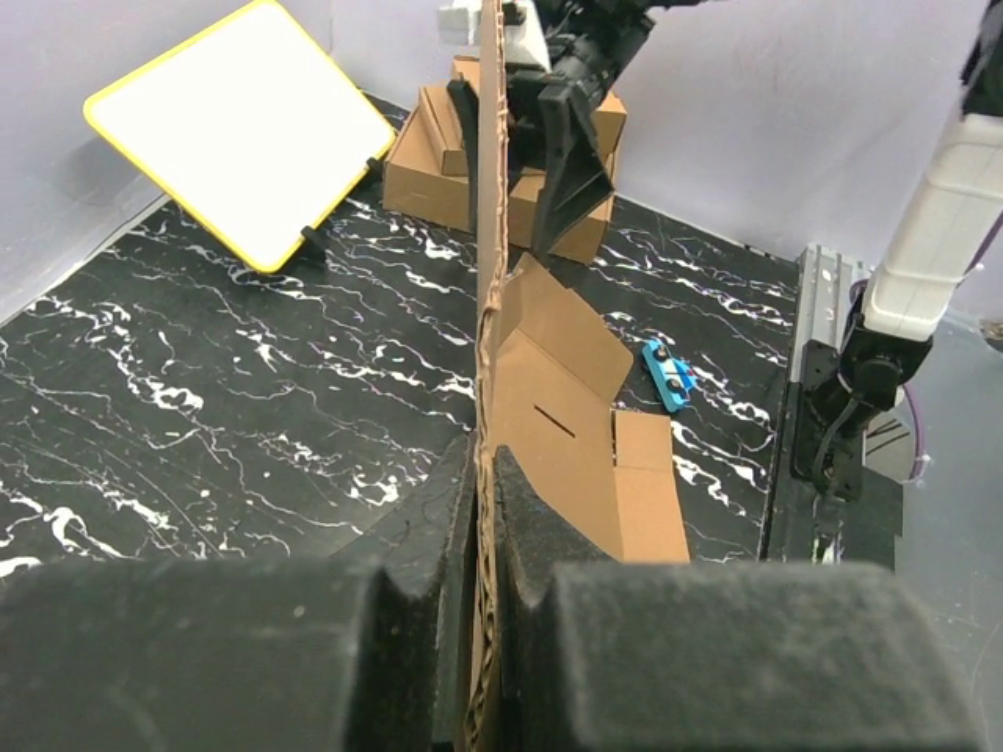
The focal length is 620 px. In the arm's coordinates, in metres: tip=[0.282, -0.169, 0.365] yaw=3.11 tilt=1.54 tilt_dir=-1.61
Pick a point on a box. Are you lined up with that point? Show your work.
Box: pixel (604, 473)
Spot straight below the gripper: (393, 717)
Offset right in the image ≈ 0.165 m
Offset up in the image ≈ 0.195 m
Image right, in the arm's axes = (cos(yaw), sin(yaw)) = (cos(3.11), sin(3.11)) = (-1.000, 0.032)
Image up, in the arm's axes = (-sin(yaw), cos(yaw)) = (-0.032, -1.000)
Move = offset right * image right + offset up * image up = 0.165 * (-1.000, 0.032) + 0.195 * (-0.032, -1.000) = (-0.171, -0.190) m
Goal = tip + move = (0.282, -0.169) + (-0.171, -0.190) = (0.111, -0.359) m
Distance to move = sqrt((-0.171)^2 + (-0.190)^2) = 0.256 m
Lined up (within 0.02 m)? 0.256 >= 0.02, so no
